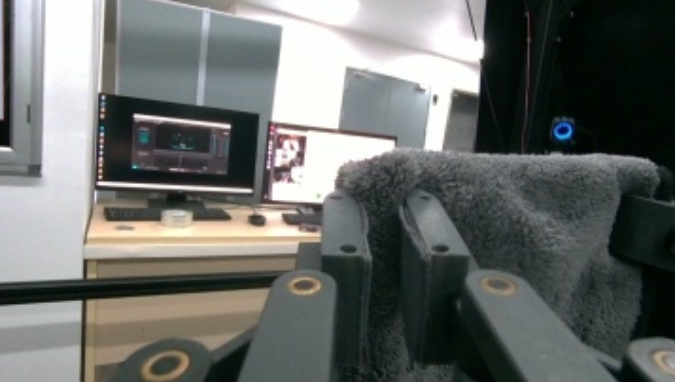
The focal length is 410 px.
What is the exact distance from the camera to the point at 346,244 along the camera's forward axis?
83mm

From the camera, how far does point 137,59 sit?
5.426ft

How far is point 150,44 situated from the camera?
1.668 metres

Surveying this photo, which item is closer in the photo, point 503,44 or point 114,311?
point 114,311

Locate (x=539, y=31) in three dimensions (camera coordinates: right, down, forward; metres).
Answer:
(0.694, -0.548, 1.413)

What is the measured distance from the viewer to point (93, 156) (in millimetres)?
1449

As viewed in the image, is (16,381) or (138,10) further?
(138,10)

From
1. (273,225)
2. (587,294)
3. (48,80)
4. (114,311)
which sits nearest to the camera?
(587,294)

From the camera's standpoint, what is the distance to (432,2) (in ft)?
9.800

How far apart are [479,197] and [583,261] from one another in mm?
59

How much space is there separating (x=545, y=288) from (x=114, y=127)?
1.617 meters

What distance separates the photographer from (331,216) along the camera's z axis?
0.313ft

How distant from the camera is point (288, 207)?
1.831 metres

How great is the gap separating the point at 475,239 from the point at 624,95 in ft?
4.929

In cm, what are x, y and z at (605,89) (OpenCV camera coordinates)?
(88.6, -33.4, 135.5)

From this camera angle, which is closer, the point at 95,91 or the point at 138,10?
the point at 95,91

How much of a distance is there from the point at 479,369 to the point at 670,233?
123 millimetres

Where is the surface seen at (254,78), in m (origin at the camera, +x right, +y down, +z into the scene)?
(-0.384, -0.519, 1.893)

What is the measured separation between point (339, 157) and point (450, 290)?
1790 millimetres

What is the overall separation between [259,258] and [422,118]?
8.795 feet

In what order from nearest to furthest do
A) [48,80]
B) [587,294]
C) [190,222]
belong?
[587,294], [48,80], [190,222]

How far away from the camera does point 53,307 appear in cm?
111.7

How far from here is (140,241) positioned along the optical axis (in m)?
1.200
